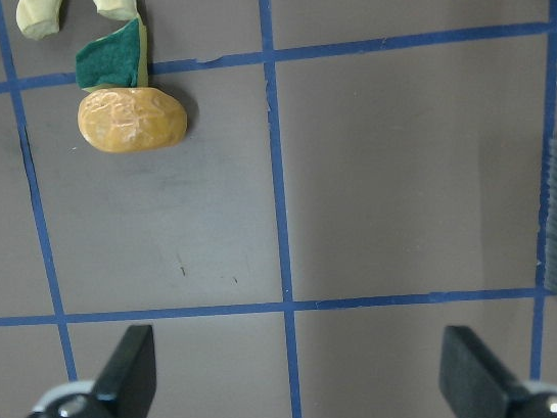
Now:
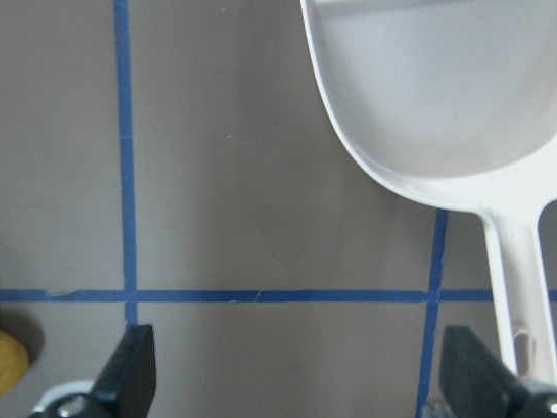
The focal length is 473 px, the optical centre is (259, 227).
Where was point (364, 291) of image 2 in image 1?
[485, 28]
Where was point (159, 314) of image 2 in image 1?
[295, 72]
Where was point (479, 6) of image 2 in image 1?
out of view
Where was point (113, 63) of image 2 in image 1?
out of view
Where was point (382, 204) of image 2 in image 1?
out of view
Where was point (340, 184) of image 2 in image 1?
out of view
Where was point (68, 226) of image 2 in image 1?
out of view
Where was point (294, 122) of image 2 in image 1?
out of view
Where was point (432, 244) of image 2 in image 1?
out of view
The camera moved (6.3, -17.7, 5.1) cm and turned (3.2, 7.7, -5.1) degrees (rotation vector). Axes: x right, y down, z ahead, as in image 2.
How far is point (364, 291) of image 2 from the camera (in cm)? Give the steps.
In image 1: (485, 28)
Lens distortion: small
Corrected for the turn = (485, 28) rotated by (-3.2, -7.7, 5.1) degrees = (422, 85)
Disparity in y = 85 - 291 = -206 px
Pixels from centre = 85 - 227 = -142 px
Depth = (focal length · move down - pixels from centre · move ahead) / disparity = (473 · (-17.7) - (-142) · 5.1) / (-206) = (-8372.1 - (-724.2)) / (-206) = -7647.9 / (-206) = 37.1 cm
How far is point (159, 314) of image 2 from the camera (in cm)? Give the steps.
In image 1: (295, 72)
Lens distortion: small
Corrected for the turn = (295, 72) rotated by (-3.2, -7.7, 5.1) degrees = (244, 102)
Disparity in y = 102 - 314 = -212 px
Pixels from centre = 102 - 227 = -125 px
Depth = (focal length · move down - pixels from centre · move ahead) / disparity = (473 · (-17.7) - (-125) · 5.1) / (-212) = (-8372.1 - (-637.5)) / (-212) = -7734.6 / (-212) = 36.5 cm
